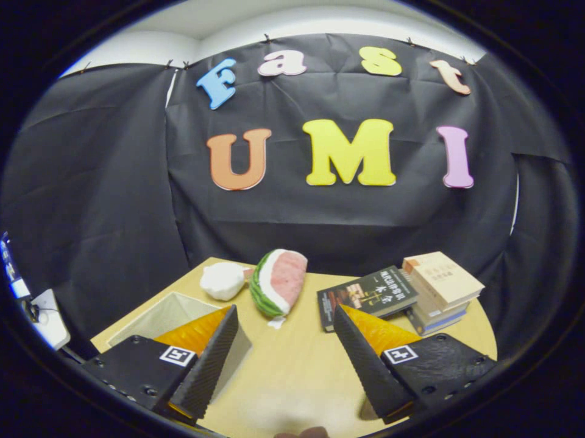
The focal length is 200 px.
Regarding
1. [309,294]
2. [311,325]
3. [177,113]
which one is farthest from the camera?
[177,113]

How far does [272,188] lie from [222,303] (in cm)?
54.5

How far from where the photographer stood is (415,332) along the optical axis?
1.204 ft

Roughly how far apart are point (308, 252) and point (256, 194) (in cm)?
35.5

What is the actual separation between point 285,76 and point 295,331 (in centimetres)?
112.2

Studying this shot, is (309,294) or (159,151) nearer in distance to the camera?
(309,294)

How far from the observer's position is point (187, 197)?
93.1 cm

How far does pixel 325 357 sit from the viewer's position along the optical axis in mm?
343

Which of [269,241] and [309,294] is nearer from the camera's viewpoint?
[309,294]

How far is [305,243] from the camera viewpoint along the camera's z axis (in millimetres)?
809

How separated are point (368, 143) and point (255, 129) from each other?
19.02 inches

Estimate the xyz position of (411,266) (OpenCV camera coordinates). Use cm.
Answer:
(35.9, 16.1, 49.7)

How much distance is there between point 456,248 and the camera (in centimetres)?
63.6

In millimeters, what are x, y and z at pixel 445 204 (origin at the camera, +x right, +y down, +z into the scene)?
(626, -71, 617)

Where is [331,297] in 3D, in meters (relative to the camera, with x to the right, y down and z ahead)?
(0.114, 0.260, 0.516)

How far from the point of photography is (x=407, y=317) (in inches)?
17.01

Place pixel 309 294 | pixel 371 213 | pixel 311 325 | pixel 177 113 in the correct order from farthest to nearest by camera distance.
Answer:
1. pixel 177 113
2. pixel 371 213
3. pixel 309 294
4. pixel 311 325

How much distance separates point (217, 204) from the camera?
2.916 feet

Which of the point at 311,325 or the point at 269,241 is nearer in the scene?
the point at 311,325

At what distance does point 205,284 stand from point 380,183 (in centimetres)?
73.5

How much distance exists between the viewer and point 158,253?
88.6cm

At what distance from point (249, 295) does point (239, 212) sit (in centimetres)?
42.6

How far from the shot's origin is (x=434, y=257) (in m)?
0.51
